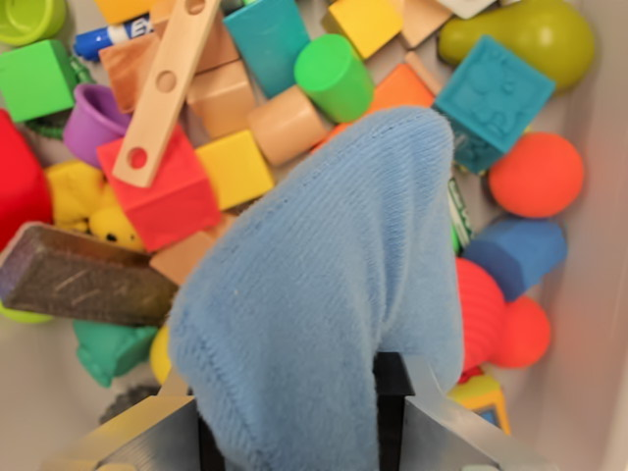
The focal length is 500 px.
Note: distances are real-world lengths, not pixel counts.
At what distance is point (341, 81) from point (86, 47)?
0.593 feet

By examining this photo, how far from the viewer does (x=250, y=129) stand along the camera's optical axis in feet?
1.142

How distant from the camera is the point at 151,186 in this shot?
308mm

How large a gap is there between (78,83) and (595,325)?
1.325ft

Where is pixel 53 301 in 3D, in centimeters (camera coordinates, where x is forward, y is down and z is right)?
(32.7, 4.2, -17.5)

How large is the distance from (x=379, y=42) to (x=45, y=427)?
0.395 meters

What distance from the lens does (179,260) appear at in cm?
36.1

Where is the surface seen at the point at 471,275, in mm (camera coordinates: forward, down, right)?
(341, 26, 103)

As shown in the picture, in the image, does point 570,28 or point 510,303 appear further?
point 510,303

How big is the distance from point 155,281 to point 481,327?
0.233 metres

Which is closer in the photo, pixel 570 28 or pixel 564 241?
pixel 570 28

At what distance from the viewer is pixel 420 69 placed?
1.156 feet

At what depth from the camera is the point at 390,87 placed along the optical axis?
355 mm

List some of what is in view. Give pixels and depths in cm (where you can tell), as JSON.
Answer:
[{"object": "red block", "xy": [162, 186], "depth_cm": 30.9}, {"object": "green cylinder", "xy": [335, 77], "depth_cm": 32.0}, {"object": "light blue knitted cloth", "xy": [335, 294]}, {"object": "blue block", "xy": [518, 254], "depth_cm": 34.8}, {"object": "teal embossed cube", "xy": [494, 98], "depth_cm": 30.3}, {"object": "orange ball", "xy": [536, 175], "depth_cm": 33.0}]

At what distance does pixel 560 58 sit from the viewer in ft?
1.032

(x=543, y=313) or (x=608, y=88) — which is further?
(x=543, y=313)

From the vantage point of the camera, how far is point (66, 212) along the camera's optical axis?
1.207 ft

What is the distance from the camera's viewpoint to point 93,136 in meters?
0.330
